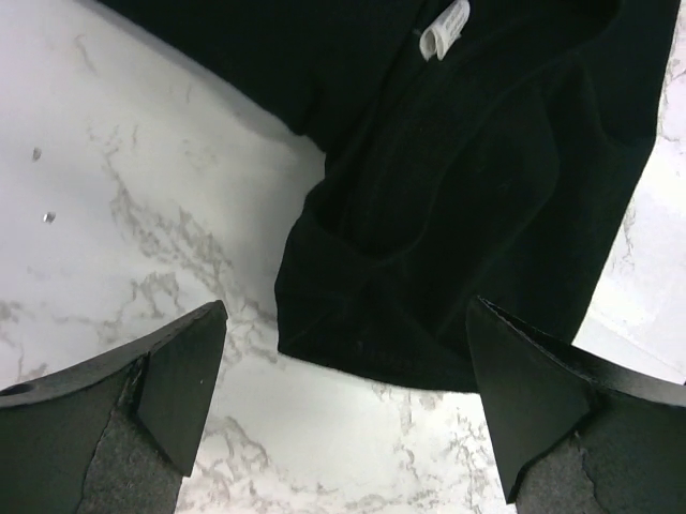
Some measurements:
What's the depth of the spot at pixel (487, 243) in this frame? 174 mm.
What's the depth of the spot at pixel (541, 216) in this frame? 193 mm.
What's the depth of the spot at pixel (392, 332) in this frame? 188 mm.
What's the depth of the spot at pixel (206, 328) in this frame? 129 mm.
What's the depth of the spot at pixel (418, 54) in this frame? 137 mm.
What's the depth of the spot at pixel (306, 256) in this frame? 150 mm.
